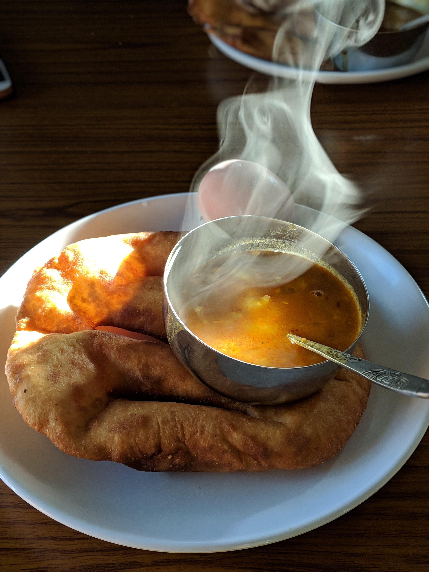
[INFO] depth to the spot at 273,240: 0.42m
[INFO] greater camera distance (the spot at 235,177, the spot at 151,353): the spot at 235,177
[INFO] the golden brown fried bread located at 166,408 depth from viewpoint: 0.36m
[INFO] spatial distance the golden brown fried bread located at 166,408 to the spot at 151,353: 0.03m
[INFO] the spot at 373,428 depth (from camera): 0.37m
